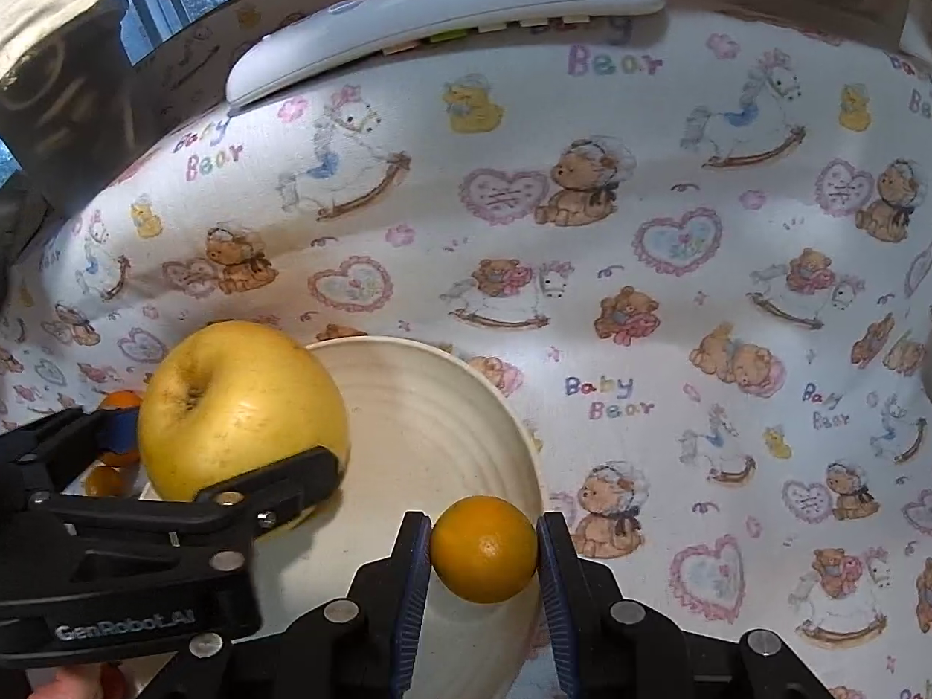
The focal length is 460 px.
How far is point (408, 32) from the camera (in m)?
0.09
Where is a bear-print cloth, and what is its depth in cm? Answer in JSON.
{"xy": [706, 276], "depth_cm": 16.8}
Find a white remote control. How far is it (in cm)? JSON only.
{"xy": [447, 17], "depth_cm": 8.7}
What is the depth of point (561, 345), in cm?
20.6
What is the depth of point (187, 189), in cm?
12.7
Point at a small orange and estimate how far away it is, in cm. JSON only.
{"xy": [483, 549], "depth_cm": 10.5}
